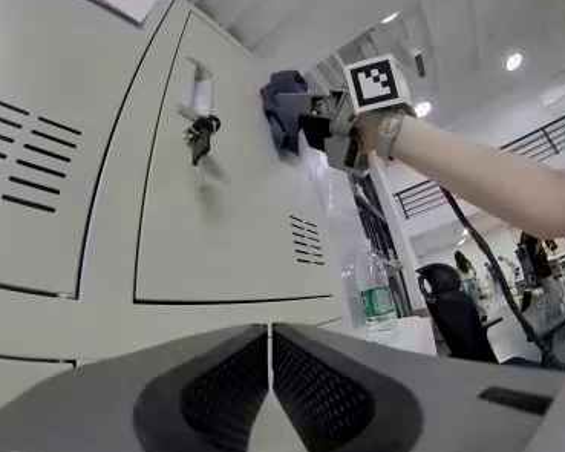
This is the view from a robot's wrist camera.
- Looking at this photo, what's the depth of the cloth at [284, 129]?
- About 0.333 m
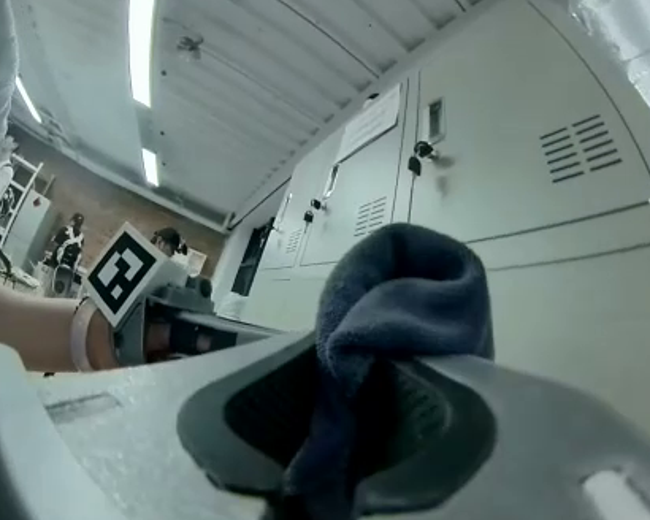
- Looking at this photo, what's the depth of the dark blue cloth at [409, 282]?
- About 0.069 m
